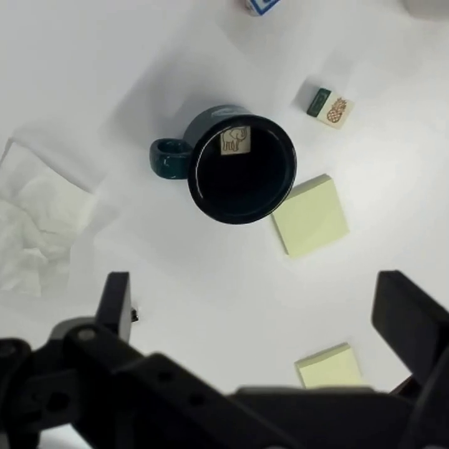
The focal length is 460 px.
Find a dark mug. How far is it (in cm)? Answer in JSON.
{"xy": [246, 169], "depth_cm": 47.3}
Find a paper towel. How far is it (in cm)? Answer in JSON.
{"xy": [27, 225], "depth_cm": 52.5}
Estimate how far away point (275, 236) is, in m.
0.562
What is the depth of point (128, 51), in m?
0.455
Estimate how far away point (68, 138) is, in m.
0.487
